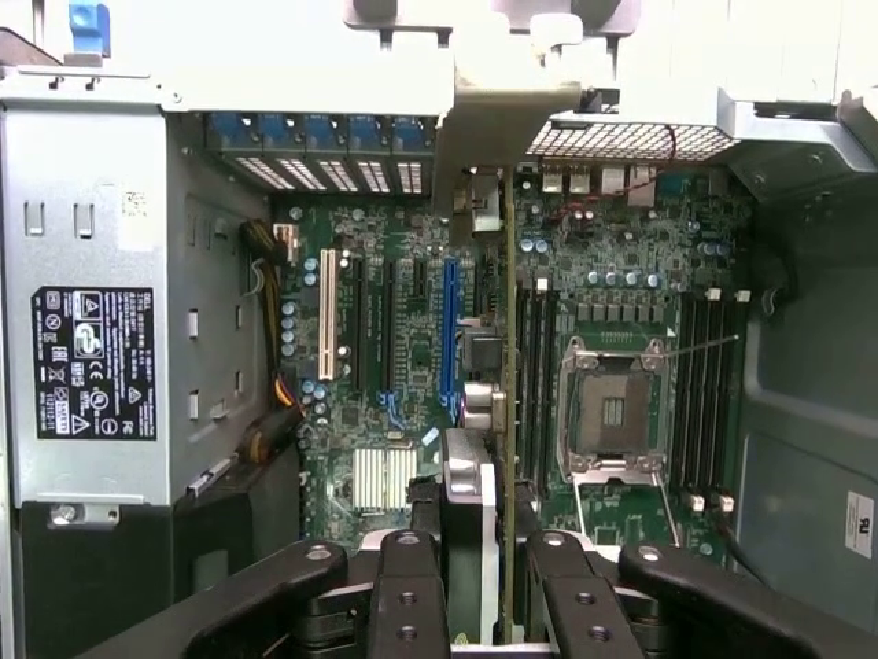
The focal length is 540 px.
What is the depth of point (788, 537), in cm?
33.0
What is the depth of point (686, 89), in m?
0.22
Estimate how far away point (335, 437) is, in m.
0.37
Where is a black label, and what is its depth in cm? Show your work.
Location: (93, 365)
Opposite edges: (91, 287), (96, 438)
Span in pixels = √((96 − 91)² + (438 − 287)²) = 151 px
Real span ≈ 6.3 cm
Distance from the camera = focal length × real span / span in pixels = 540 × 6.3 / 151 = 22.5 cm
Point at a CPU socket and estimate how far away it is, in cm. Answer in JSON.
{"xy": [612, 411], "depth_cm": 37.6}
